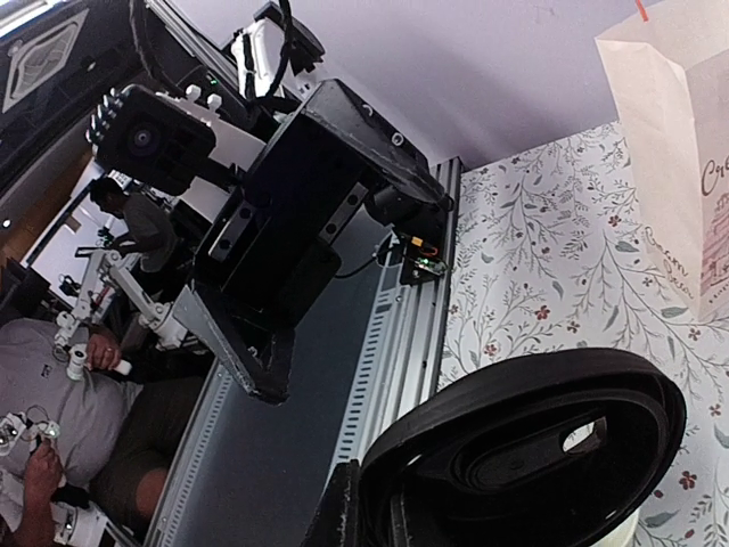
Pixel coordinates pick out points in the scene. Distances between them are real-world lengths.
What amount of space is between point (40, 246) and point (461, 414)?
10.888 ft

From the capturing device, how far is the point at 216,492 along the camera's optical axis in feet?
1.838

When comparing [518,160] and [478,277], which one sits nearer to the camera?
[478,277]

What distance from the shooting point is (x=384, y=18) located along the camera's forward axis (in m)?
0.569

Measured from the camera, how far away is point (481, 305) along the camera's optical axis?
484 mm

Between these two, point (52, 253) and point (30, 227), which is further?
point (30, 227)

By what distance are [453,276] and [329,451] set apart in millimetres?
299

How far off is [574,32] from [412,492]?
2.316 ft

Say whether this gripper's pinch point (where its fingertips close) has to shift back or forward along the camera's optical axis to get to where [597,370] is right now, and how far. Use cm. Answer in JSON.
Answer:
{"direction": "back", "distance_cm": 3.2}

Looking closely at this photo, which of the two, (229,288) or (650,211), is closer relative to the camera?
(229,288)

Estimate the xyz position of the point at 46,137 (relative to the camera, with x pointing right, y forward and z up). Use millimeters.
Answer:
(-3512, 3077, 1467)

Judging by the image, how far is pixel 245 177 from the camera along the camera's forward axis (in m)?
0.180

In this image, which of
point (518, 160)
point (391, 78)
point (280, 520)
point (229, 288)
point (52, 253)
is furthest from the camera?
point (52, 253)

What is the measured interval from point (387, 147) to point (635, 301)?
36.4 centimetres

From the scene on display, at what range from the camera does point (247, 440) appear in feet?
1.960

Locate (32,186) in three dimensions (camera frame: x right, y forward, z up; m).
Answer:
(-3.582, 3.028, 0.910)

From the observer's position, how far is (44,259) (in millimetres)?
2221

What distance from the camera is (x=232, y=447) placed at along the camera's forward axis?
0.609 meters

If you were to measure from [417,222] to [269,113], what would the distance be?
0.368 metres

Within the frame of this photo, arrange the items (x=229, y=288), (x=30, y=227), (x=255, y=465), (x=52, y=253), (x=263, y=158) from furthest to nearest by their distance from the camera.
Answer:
(x=30, y=227) > (x=52, y=253) > (x=255, y=465) > (x=229, y=288) > (x=263, y=158)

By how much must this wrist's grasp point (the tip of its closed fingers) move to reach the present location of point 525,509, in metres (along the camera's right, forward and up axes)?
(0.050, 0.009, -0.025)

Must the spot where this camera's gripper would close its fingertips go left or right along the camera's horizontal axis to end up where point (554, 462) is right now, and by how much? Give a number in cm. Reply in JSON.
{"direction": "right", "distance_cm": 5.3}

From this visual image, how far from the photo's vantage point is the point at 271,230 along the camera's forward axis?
19.5 centimetres

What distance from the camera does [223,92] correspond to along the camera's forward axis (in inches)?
8.86

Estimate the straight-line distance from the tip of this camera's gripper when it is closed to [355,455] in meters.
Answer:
0.404

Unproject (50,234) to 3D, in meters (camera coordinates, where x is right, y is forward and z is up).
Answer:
(-2.436, 2.305, 0.285)

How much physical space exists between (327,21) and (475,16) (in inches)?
10.14
